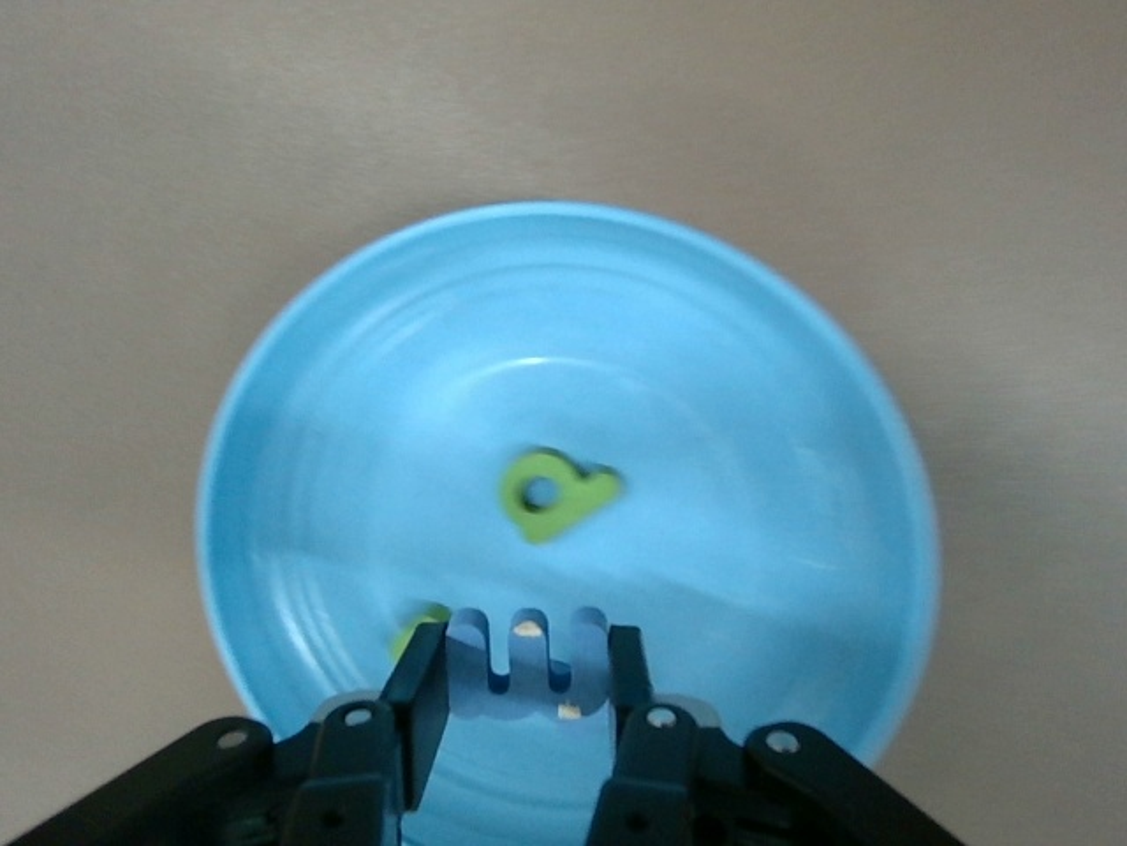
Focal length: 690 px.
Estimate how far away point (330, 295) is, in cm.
17.5
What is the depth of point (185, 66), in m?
0.19
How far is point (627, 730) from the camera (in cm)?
11.5
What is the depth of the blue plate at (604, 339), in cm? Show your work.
True size ≈ 18.8 cm
Edges: (206, 458), (928, 491)
Size in the image = √((928 - 206)² + (491 - 458)²) = 723 px
Distance from the camera = focal length × true size / size in the image = 690 × 18.8 / 723 = 17.9 cm
